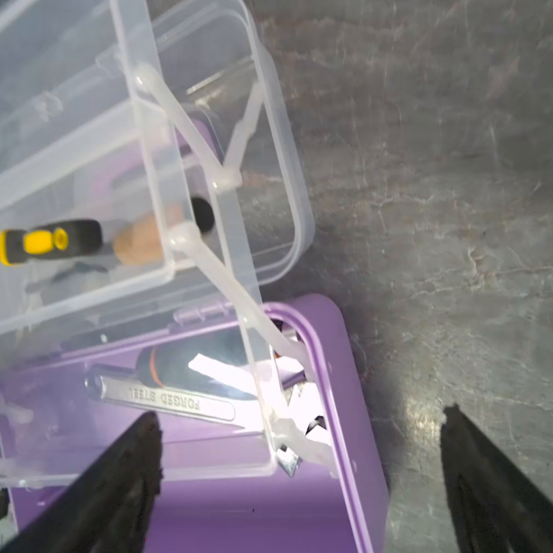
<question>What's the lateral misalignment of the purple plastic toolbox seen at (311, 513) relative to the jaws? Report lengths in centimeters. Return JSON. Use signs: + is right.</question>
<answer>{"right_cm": 1.0}</answer>
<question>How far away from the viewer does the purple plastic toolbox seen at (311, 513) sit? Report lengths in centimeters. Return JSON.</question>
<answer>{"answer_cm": 25.2}</answer>
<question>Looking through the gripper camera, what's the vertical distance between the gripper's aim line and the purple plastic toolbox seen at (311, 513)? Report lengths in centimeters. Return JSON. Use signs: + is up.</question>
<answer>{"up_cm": -19.0}</answer>
